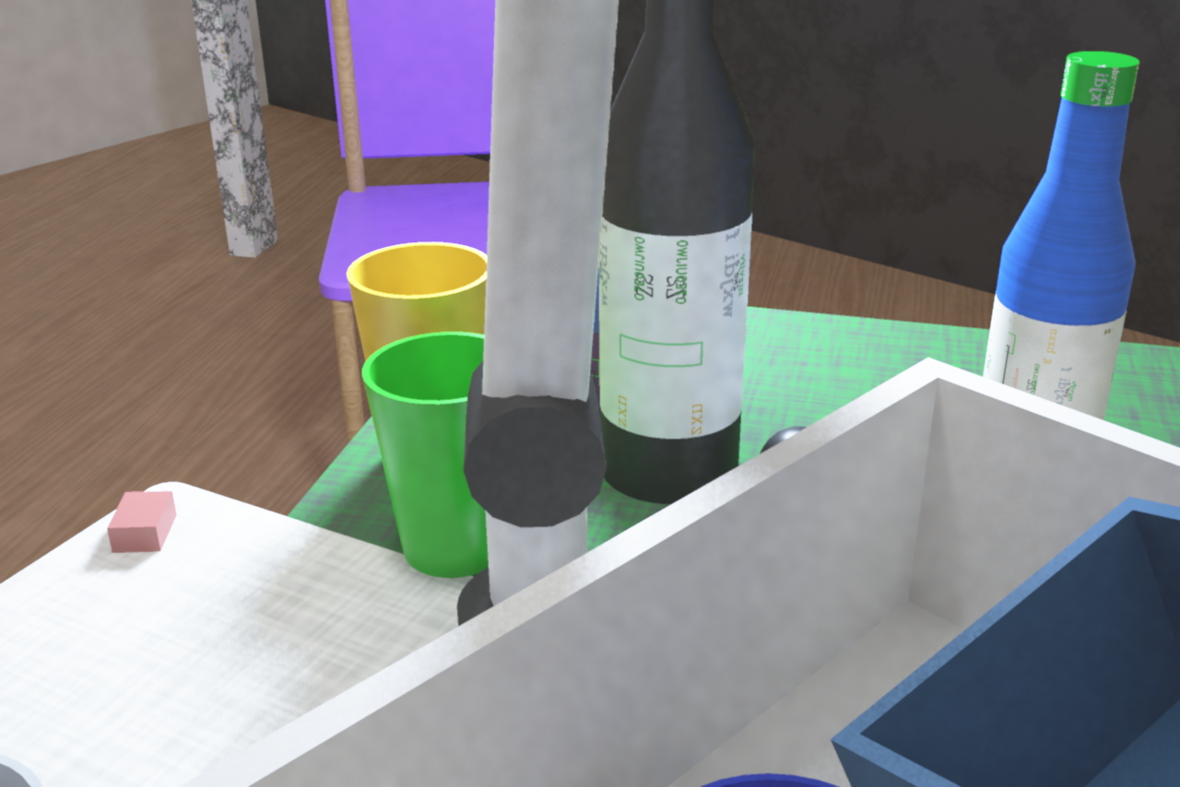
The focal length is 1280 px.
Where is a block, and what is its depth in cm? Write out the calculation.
Position in the image: (142, 522)
Edge pixels: (109, 522), (173, 520)
Span in the image = √((173 − 109)² + (522 − 520)²) = 64 px
Real span ≈ 3.0 cm
Distance from the camera = focal length × real span ÷ span in the image = 1280 × 3.0 ÷ 64 = 60.0 cm
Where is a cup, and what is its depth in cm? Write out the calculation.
Position in the image: (429, 448)
Edge pixels: (422, 334), (427, 574)
Span in the image = √((427 − 422)² + (574 − 334)²) = 240 px
Real span ≈ 11.6 cm
Distance from the camera = focal length × real span ÷ span in the image = 1280 × 11.6 ÷ 240 = 61.9 cm
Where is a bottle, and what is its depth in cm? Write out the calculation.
Position in the image: (1070, 251)
Edge pixels: (1020, 218), (1130, 240)
Span in the image = √((1130 − 1020)² + (240 − 218)²) = 112 px
Real span ≈ 4.9 cm
Distance from the camera = focal length × real span ÷ span in the image = 1280 × 4.9 ÷ 112 = 56.0 cm
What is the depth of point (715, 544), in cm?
45.9
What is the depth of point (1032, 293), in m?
0.596
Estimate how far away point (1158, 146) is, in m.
2.501
